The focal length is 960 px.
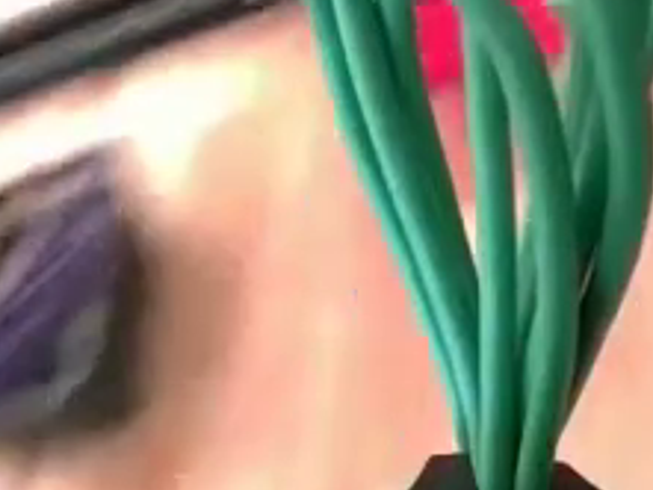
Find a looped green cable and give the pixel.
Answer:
[500, 143]

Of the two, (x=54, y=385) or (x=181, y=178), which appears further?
(x=181, y=178)

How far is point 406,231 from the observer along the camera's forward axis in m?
0.094

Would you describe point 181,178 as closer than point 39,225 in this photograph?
No

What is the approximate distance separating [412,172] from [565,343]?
0.072 ft

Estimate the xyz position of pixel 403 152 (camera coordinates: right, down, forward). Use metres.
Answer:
(0.007, -0.009, 0.092)

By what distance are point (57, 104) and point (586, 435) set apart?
471 millimetres

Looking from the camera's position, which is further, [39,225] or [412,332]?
[39,225]

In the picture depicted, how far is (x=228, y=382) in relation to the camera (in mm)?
453

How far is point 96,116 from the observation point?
65.9 centimetres

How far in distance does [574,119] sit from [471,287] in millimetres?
19

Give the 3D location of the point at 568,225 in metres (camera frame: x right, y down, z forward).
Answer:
(0.021, -0.002, 0.082)

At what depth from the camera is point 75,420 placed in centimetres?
45.8

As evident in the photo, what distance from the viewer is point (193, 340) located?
0.483m

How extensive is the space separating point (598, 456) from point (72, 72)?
48.8cm

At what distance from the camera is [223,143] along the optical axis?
1.892 ft

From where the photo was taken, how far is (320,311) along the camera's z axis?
45.6cm

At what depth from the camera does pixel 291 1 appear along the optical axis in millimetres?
635
